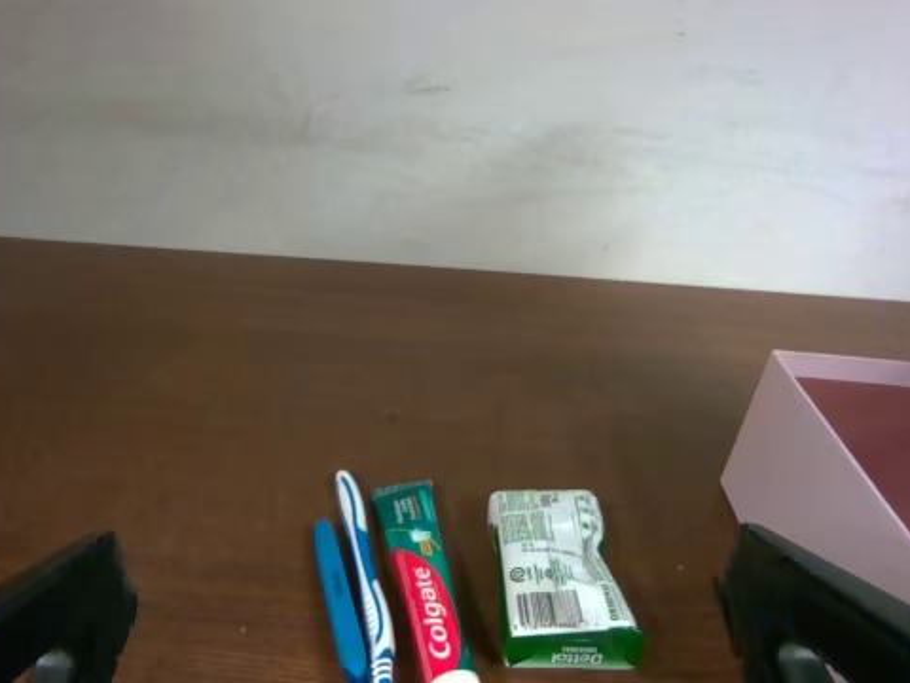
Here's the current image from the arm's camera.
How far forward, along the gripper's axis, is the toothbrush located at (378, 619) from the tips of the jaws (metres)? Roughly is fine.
Approx. 0.11 m
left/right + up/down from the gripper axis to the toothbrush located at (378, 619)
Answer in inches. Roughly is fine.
Left by 1 in and down by 6 in
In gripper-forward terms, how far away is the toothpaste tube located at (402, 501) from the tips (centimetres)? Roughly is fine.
Approx. 19 cm
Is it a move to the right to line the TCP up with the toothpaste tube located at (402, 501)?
No
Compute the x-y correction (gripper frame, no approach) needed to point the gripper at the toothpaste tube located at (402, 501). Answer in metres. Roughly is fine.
Left by 0.02 m and down by 0.15 m
